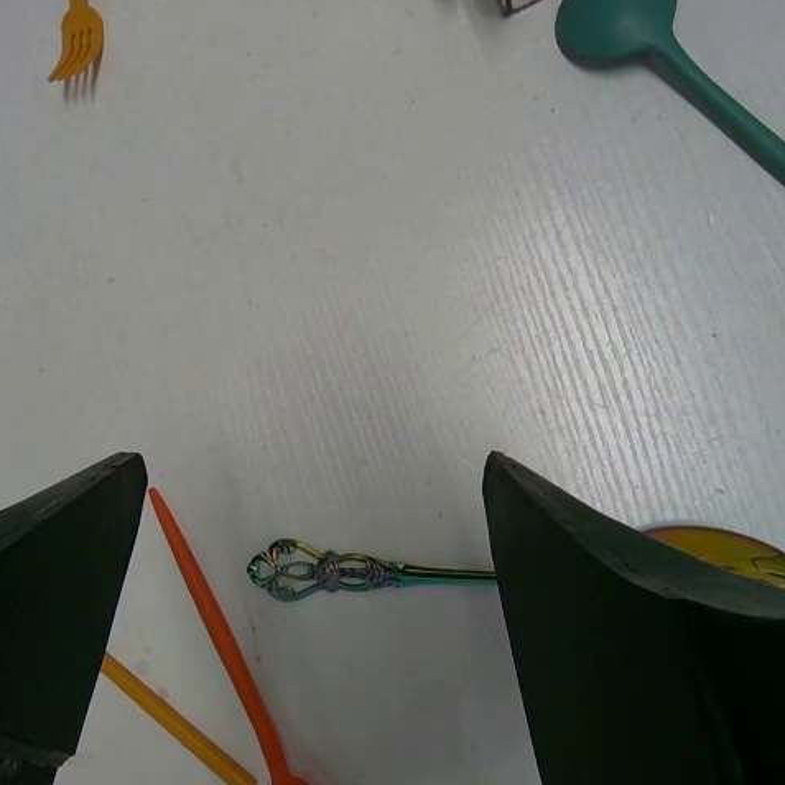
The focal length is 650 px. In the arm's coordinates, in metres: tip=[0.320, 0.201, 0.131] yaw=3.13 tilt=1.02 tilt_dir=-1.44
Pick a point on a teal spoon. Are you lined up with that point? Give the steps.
Teal spoon: at (599, 28)
Spot straight below the gripper: (391, 474)
Offset right in the picture ≈ 0.085 m
Offset up in the picture ≈ 0.172 m
Picture right, in the arm's axes = (cos(yaw), sin(yaw)) = (cos(3.13), sin(3.13)) = (-1.000, 0.012)
Picture up, in the arm's axes = (-sin(yaw), cos(yaw)) = (-0.012, -1.000)
Move = offset right * picture right + offset up * picture up = 0.085 * (-1.000, 0.012) + 0.172 * (-0.012, -1.000) = (-0.087, -0.171) m
Target = tip + move = (0.320, 0.201) + (-0.087, -0.171) = (0.233, 0.030) m
Distance to move = sqrt((-0.087)^2 + (-0.171)^2) = 0.192 m
Lined up (within 0.02 m)? 0.192 >= 0.02, so no
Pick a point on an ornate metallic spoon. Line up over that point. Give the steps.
Ornate metallic spoon: at (290, 580)
Spot straight below the gripper: (391, 474)
Offset right in the picture ≈ -0.042 m
Offset up in the picture ≈ -0.044 m
Picture right, in the arm's axes = (cos(yaw), sin(yaw)) = (cos(3.13), sin(3.13)) = (-1.000, 0.012)
Picture up, in the arm's axes = (-sin(yaw), cos(yaw)) = (-0.012, -1.000)
Move = offset right * picture right + offset up * picture up = -0.042 * (-1.000, 0.012) + (-0.044) * (-0.012, -1.000) = (0.043, 0.043) m
Target = tip + move = (0.320, 0.201) + (0.043, 0.043) = (0.363, 0.244) m
Distance to move = sqrt(0.043^2 + 0.043^2) = 0.061 m
Lined up already (within 0.02 m)? 0.061 >= 0.02, so no
